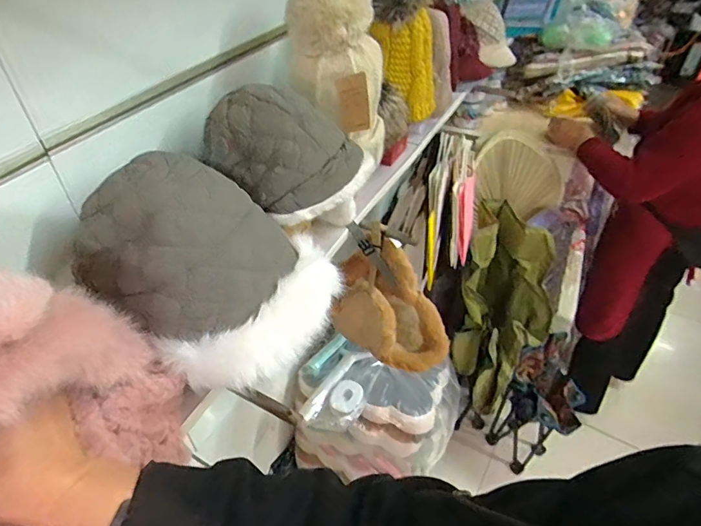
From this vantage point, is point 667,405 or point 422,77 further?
point 667,405

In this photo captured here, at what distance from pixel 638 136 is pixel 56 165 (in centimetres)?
158.0

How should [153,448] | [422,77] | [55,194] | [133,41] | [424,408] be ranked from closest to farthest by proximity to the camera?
[153,448]
[55,194]
[133,41]
[422,77]
[424,408]

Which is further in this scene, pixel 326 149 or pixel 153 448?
pixel 326 149

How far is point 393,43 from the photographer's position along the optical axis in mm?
729

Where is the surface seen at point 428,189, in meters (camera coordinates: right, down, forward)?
(0.168, -0.160, 0.990)

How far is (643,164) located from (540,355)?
588mm

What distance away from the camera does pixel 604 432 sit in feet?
5.701

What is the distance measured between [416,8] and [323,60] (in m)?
0.195

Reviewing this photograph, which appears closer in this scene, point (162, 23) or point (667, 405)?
point (162, 23)

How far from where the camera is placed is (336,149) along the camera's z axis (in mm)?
566

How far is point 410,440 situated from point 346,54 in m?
1.019

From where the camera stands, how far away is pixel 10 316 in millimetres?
255

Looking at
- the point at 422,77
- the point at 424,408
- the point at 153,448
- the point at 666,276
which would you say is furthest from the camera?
the point at 666,276

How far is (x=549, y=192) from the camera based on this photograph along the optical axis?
1.454 m

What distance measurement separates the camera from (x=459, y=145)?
0.993m

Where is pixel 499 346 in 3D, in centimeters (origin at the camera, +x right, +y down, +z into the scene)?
(42.3, 24.0, 131.9)

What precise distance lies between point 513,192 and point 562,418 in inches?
27.91

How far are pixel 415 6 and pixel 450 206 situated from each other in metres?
0.439

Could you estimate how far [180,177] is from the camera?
0.420 meters

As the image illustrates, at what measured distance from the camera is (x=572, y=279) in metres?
2.199

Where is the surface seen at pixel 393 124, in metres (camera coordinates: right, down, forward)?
(0.072, -0.240, 0.783)

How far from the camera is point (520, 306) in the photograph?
145.4 centimetres
